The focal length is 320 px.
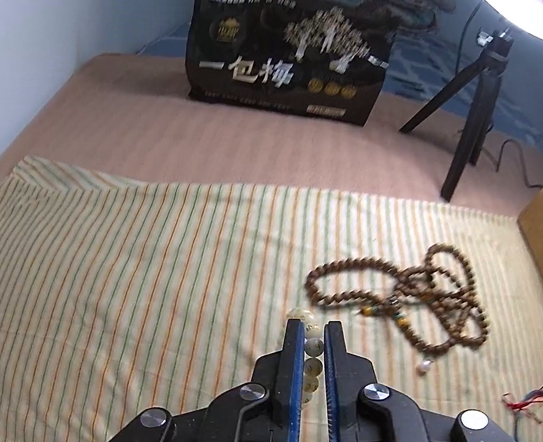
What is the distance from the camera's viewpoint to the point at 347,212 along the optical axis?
0.904 ft

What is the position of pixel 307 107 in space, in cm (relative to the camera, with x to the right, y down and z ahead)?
(4.1, -13.9, 37.1)

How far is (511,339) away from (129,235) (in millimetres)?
330

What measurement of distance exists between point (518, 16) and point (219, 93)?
13.75 inches

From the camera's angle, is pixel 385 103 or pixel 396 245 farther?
pixel 385 103

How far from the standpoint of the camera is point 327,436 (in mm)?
154

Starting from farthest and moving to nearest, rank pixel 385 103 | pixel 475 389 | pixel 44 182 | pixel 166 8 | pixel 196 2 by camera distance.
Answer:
pixel 166 8 → pixel 385 103 → pixel 196 2 → pixel 44 182 → pixel 475 389

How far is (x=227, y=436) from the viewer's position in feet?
0.199

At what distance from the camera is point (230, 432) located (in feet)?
0.203

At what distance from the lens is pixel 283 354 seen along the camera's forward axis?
94 millimetres

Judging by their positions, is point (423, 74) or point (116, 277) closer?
point (116, 277)

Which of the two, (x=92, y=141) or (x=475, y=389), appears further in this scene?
(x=92, y=141)

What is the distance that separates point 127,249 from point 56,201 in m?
0.101

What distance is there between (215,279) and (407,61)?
761mm

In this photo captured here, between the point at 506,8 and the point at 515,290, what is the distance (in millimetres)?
282

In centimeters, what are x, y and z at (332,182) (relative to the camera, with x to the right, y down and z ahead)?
(5.9, -3.8, 30.4)

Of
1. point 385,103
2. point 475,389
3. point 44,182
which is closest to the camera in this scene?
point 475,389

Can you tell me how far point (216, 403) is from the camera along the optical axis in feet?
0.239

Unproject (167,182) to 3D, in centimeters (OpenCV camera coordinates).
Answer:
(-9.4, -3.6, 27.6)

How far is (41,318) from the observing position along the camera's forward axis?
0.177 metres

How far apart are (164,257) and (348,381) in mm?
176

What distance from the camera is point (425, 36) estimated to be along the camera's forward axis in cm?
102.0

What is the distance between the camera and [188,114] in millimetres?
355
